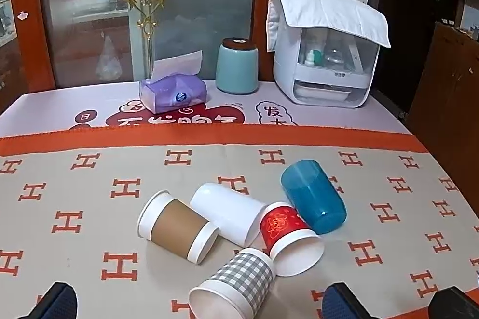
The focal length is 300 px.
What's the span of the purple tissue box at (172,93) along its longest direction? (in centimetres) 15.5
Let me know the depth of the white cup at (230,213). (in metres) 0.367
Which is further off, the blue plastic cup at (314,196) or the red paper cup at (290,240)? blue plastic cup
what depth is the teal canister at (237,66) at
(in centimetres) 67.2
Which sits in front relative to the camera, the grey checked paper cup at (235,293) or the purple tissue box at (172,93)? grey checked paper cup
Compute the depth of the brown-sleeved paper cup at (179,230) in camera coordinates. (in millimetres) 344
